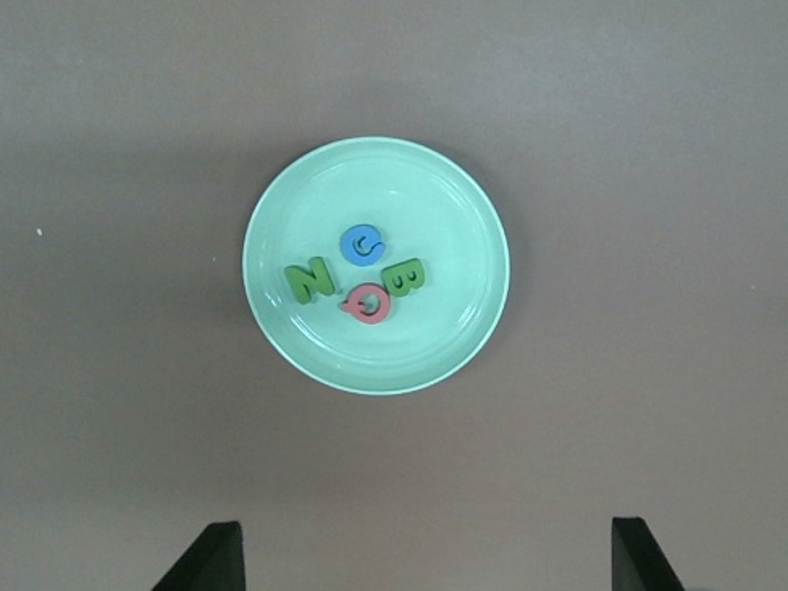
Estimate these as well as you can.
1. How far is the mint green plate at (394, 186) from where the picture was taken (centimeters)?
The mint green plate at (394, 186) sits about 46.8 centimeters away.
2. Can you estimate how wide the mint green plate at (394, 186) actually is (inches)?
7.8 inches or so.
